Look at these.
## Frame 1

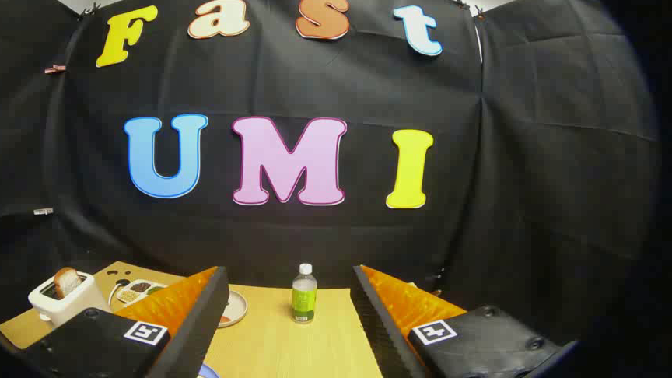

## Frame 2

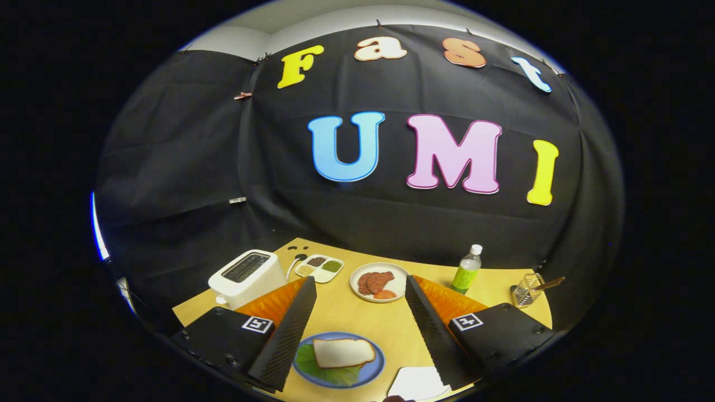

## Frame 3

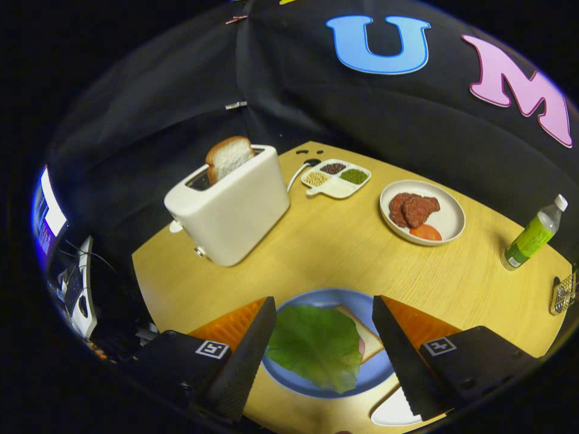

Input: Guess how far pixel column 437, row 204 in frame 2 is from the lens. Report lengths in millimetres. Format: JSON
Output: {"value_mm": 612}
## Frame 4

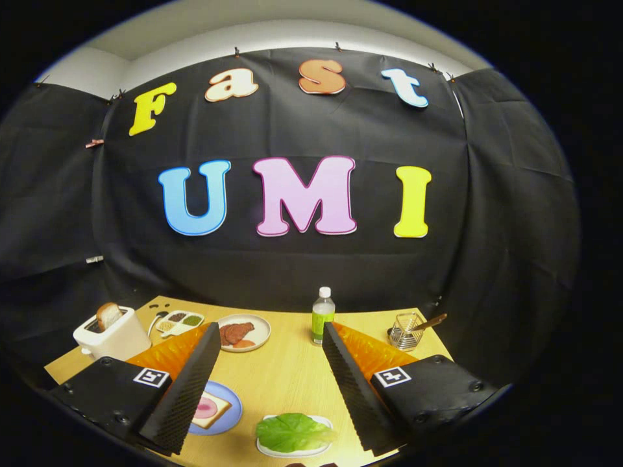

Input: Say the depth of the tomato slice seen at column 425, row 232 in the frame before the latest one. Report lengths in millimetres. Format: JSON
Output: {"value_mm": 311}
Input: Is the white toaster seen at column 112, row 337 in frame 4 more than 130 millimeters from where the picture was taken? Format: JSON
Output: {"value": true}
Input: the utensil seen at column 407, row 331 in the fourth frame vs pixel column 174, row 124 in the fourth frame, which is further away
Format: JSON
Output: {"value": "pixel column 174, row 124 in the fourth frame"}
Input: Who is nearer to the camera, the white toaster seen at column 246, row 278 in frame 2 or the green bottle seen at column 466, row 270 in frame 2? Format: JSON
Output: {"value": "white toaster"}
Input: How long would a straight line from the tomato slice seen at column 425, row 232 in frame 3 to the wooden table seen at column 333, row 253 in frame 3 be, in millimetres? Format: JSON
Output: {"value_mm": 187}
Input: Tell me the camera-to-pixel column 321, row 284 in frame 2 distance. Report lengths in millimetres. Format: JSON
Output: {"value_mm": 544}
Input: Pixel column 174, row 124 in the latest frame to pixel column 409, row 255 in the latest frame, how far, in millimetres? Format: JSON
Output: {"value_mm": 1126}
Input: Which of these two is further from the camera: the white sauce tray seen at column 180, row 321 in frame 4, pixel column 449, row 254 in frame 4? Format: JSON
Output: {"value": "pixel column 449, row 254 in frame 4"}
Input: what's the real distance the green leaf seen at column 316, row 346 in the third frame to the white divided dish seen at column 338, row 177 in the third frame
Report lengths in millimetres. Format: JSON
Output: {"value_mm": 425}
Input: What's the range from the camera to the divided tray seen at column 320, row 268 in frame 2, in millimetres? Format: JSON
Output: {"value_mm": 602}
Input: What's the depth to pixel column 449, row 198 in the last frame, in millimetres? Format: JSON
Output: {"value_mm": 705}
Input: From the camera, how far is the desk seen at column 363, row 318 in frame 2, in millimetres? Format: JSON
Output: {"value_mm": 399}
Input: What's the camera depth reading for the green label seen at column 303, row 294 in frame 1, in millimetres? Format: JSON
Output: {"value_mm": 551}
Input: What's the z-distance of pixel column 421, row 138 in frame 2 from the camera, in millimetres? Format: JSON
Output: {"value_mm": 562}
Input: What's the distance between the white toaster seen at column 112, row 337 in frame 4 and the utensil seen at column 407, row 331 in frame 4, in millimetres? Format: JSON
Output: {"value_mm": 722}
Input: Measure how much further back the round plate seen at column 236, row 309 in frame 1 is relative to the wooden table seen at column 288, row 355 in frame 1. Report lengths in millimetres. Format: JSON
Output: {"value_mm": 146}
